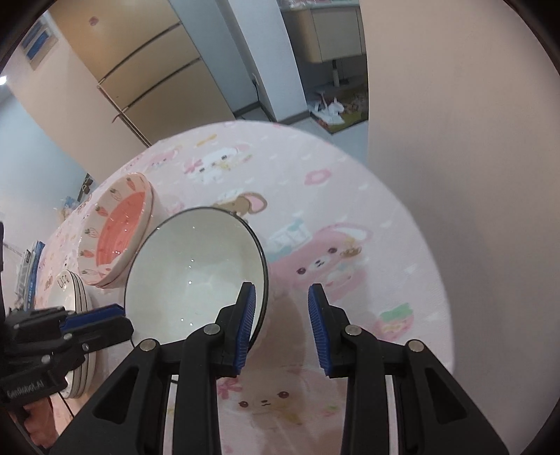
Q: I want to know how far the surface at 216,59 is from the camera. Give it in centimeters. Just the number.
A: 113.6
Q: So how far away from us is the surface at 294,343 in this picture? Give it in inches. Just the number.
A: 5.6
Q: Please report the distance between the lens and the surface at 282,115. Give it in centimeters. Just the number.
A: 130.8
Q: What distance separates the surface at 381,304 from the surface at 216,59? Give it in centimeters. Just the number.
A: 174.1
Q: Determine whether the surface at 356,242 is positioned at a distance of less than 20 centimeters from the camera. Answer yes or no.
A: Yes.
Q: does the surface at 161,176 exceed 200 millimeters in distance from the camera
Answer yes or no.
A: Yes.
